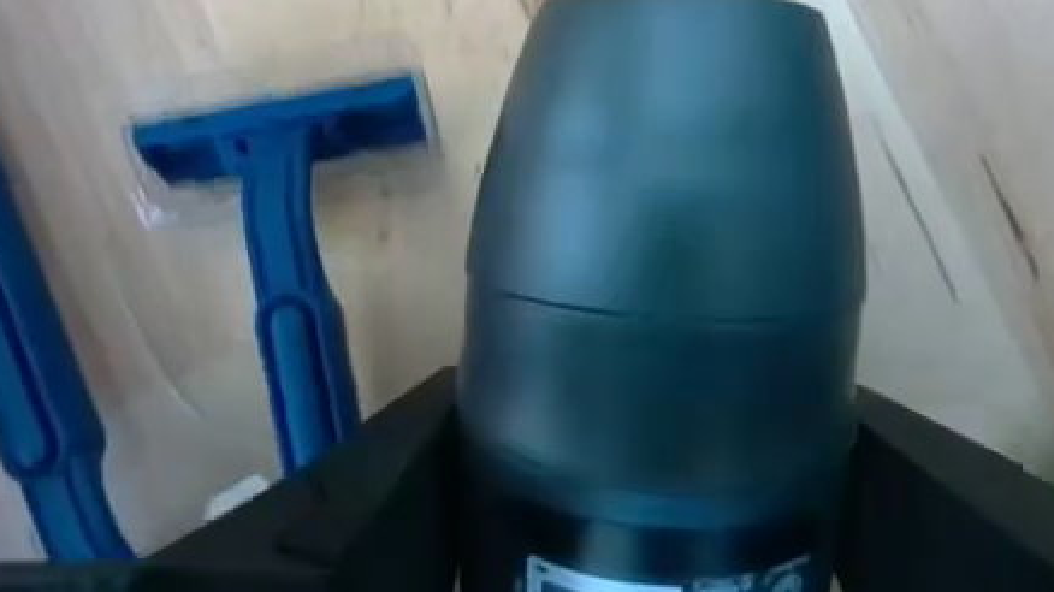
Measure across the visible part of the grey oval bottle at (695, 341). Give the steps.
Physical size ≈ 4.1 cm
Endpoints: (465, 341), (855, 341)
Apparent size = 855 − 465 = 390 px
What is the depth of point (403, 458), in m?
0.077
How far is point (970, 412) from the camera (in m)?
0.118
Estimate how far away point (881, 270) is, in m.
0.120
